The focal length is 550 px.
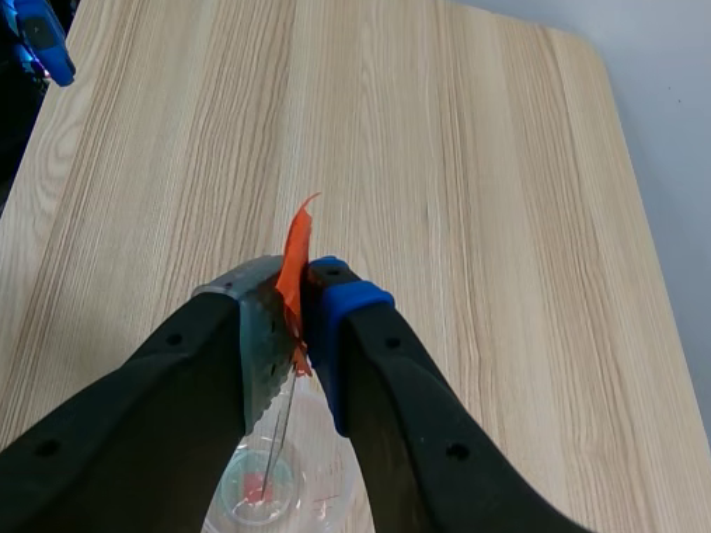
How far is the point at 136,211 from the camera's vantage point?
438 mm

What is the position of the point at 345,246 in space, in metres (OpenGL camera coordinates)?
(-0.008, 0.018, -0.474)

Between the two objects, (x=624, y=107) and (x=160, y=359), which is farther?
(x=624, y=107)

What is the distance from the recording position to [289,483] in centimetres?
37.4

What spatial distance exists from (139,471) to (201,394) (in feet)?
0.059

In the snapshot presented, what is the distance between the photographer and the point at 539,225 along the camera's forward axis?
542mm

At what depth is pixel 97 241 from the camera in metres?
0.418

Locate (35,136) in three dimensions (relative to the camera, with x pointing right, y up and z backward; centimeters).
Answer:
(-26.2, 10.7, -44.5)

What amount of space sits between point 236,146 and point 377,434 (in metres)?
0.443

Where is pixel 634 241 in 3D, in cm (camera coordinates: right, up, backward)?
(28.8, 2.5, -56.5)

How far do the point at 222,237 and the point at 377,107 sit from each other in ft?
0.719

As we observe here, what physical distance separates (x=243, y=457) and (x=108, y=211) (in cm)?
21.9

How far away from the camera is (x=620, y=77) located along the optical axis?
71.2 centimetres

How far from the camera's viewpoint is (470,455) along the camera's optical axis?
6.5 centimetres

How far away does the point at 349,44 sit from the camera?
58.8cm

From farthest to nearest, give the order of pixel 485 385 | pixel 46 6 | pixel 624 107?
pixel 624 107, pixel 485 385, pixel 46 6

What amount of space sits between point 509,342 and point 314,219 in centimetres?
19.9

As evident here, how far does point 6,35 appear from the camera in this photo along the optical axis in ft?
3.561

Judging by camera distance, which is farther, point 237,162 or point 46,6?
point 237,162

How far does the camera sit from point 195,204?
45.5 centimetres

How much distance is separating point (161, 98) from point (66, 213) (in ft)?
0.462

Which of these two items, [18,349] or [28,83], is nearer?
[18,349]

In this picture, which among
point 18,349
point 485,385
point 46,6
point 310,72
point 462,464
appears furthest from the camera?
point 310,72
